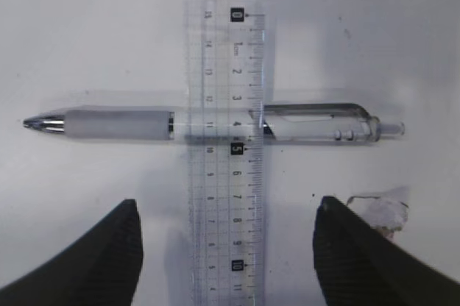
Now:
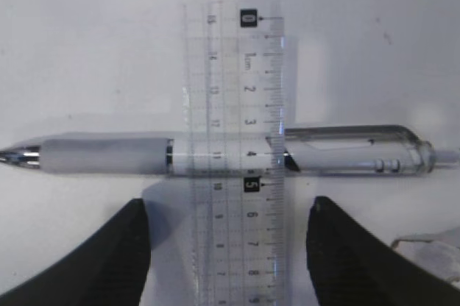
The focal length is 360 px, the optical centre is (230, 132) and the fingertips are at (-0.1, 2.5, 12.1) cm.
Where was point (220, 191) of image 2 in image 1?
[212, 153]
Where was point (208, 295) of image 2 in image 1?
[200, 238]
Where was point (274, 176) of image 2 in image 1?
[254, 142]
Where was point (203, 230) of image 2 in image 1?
[197, 185]
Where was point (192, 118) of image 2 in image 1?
[190, 94]
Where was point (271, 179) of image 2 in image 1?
[253, 145]
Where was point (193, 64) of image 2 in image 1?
[192, 50]
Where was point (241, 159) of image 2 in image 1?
[228, 128]
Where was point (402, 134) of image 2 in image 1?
[356, 111]
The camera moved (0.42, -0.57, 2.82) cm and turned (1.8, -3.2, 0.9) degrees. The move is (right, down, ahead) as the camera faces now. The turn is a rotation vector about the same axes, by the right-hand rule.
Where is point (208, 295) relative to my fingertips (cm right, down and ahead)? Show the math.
In image 1: (200, 238)
Lens distortion: small
With the camera's turn undone = (200, 238) rotated by (-1.8, 3.2, -0.9) degrees = (222, 250)
Disparity in y = 250 - 295 = -45 px
Pixels from centre = 250 - 132 = 118 px
Depth = (focal length * move down - pixels from centre * move ahead) / disparity = (360 * (-0.57) - 118 * 2.82) / (-45) = (-205.2 - 332.76) / (-45) = -537.96 / (-45) = 12.0 cm
Right of the camera = (x - centre x) * depth / focal length = (208 - 230) * 12.0 / 360 = -0.7 cm
Down from the camera = (y - centre y) * depth / focal length = (295 - 132) * 12.0 / 360 = 5.4 cm
Offset = (right, down, depth) - fingertips = (-0.7, 5.4, 12.0) - (-0.1, 2.5, 12.1) = (-0.6, 2.9, -0.1) cm
Between the fingers? no
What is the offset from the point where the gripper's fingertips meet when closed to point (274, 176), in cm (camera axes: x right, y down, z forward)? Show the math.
In image 1: (254, 142)
Lens distortion: small
With the camera's turn undone = (254, 142) rotated by (-1.8, 3.2, -0.9) degrees = (275, 153)
Disparity in y = 153 - 176 = -23 px
Pixels from centre = 153 - 132 = 21 px
Depth = (focal length * move down - pixels from centre * move ahead) / disparity = (360 * (-0.57) - 21 * 2.82) / (-23) = (-205.2 - 59.22) / (-23) = -264.42 / (-23) = 11.5 cm
Right of the camera = (x - centre x) * depth / focal length = (274 - 230) * 11.5 / 360 = 1.4 cm
Down from the camera = (y - centre y) * depth / focal length = (176 - 132) * 11.5 / 360 = 1.4 cm
Offset = (right, down, depth) - fingertips = (1.4, 1.4, 11.5) - (-0.1, 2.5, 12.1) = (1.5, -1.1, -0.6) cm
Between the fingers? maybe
